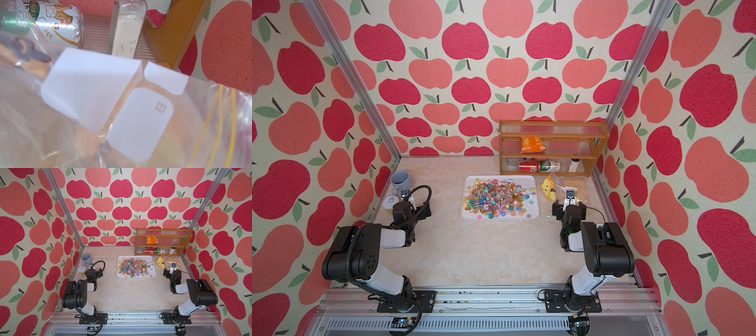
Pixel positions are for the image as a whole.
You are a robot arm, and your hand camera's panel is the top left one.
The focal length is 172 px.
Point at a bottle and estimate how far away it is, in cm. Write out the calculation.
Pixel: (129, 18)
Edge pixels: (112, 12), (144, 19)
Size in pixels = √((144 − 112)² + (19 − 12)²) = 33 px
Actual size ≈ 4.8 cm
Depth = focal length × actual size ÷ size in pixels = 172 × 4.8 ÷ 33 = 25.0 cm
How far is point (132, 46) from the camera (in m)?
0.280
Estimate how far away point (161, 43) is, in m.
0.342
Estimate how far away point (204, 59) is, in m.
0.373
